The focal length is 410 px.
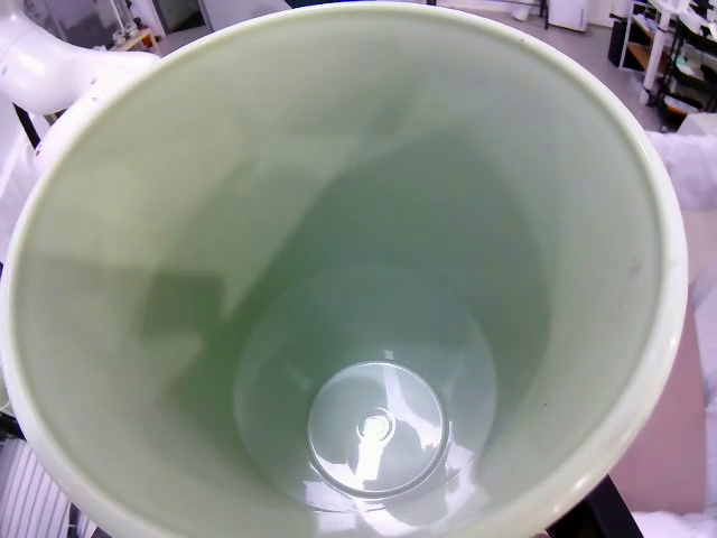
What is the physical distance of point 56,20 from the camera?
2.271 meters

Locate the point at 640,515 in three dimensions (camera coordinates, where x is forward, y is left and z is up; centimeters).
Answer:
(28.1, -26.9, -23.0)

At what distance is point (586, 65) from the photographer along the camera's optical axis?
7.443 ft

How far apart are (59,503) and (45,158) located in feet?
1.873

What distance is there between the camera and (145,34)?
2317 millimetres

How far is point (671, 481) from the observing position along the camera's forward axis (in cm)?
28.9

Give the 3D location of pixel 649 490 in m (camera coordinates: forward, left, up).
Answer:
(0.292, -0.282, -0.210)

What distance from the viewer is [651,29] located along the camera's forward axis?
1.710 meters

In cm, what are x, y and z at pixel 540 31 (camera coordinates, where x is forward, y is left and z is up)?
(261.5, -140.8, 196.3)

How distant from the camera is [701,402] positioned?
32.4 cm

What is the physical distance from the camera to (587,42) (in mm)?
2499

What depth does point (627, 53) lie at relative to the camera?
2.123 m

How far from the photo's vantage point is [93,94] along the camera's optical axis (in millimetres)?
398
